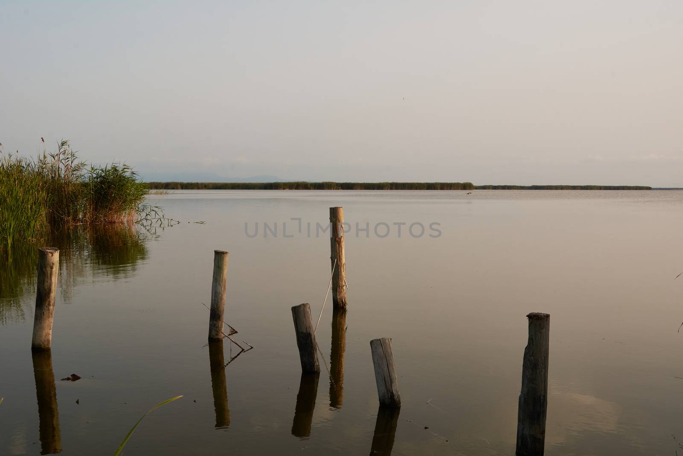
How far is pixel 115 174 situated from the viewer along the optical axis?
26250 millimetres

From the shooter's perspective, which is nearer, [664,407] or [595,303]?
[664,407]

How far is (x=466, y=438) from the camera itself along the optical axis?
599 centimetres

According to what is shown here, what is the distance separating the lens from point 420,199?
7188cm

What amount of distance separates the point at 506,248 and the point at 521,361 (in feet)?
46.2

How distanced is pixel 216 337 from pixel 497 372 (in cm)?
439

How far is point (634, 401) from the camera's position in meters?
6.96

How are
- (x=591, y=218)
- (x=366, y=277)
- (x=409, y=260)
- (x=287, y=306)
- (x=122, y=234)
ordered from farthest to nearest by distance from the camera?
(x=591, y=218), (x=122, y=234), (x=409, y=260), (x=366, y=277), (x=287, y=306)

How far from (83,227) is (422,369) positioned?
2253cm

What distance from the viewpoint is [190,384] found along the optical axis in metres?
7.30

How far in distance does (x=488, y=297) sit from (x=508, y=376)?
538cm

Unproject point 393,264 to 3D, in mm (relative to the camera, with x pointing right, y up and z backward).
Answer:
(1630, -1131, -17547)

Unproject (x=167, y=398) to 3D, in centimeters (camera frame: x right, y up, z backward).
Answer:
(-210, -206, -680)

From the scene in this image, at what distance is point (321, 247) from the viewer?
70.2 feet

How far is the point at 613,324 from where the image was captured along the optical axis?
10680 millimetres

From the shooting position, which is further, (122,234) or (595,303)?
(122,234)

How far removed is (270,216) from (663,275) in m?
26.3

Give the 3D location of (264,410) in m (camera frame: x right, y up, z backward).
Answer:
(-0.89, -2.12, -6.53)

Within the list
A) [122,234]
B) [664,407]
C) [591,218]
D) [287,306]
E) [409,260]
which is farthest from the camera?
[591,218]

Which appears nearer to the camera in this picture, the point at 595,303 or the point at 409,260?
the point at 595,303

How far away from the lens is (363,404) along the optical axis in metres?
6.74

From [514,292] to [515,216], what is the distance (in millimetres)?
27740

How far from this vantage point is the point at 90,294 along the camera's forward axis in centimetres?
1269
